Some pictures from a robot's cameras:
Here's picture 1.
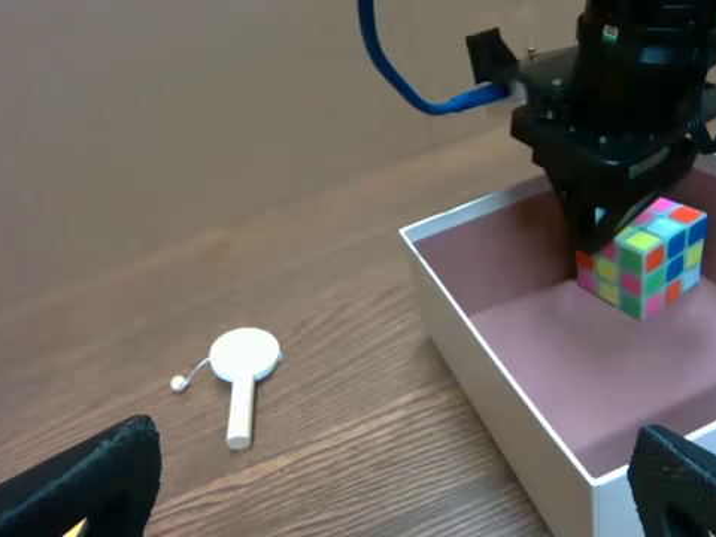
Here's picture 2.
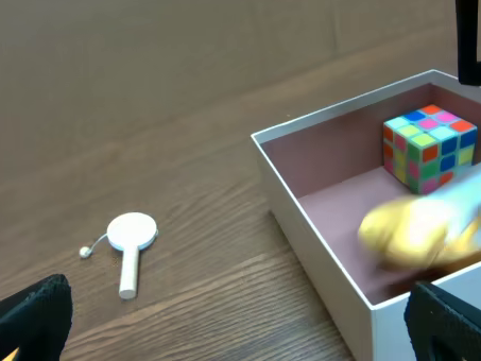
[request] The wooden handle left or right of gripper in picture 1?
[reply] Left.
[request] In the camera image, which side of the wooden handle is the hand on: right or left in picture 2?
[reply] Right.
